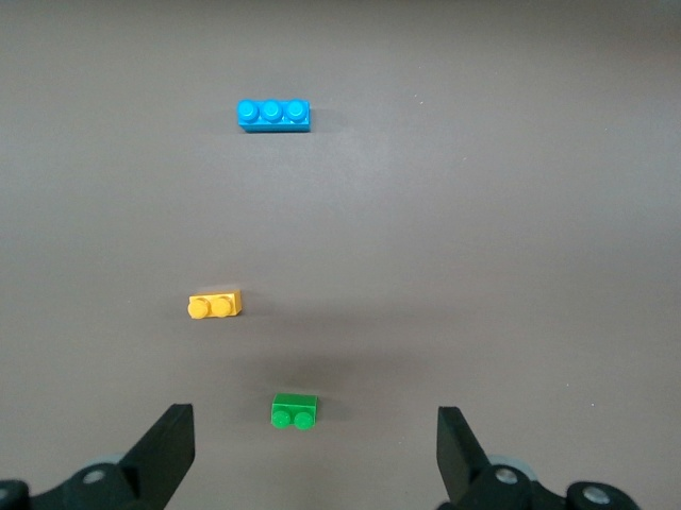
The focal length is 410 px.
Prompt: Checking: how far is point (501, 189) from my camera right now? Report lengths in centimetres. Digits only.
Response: 60.3

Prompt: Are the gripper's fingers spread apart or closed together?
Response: Spread apart

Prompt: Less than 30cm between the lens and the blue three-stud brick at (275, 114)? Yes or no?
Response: No

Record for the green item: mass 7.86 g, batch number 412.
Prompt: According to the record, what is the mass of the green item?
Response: 7.86 g

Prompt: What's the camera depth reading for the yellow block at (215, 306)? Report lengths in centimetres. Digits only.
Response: 55.6

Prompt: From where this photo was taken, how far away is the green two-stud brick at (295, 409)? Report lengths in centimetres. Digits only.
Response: 58.8

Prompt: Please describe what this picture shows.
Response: Three toy building bricks, one blue, one yellow-orange and one green, lie spaced apart on a plain grey surface, with the two black fingers of a gripper visible at the bottom edge.

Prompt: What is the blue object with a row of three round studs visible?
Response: A toy building brick

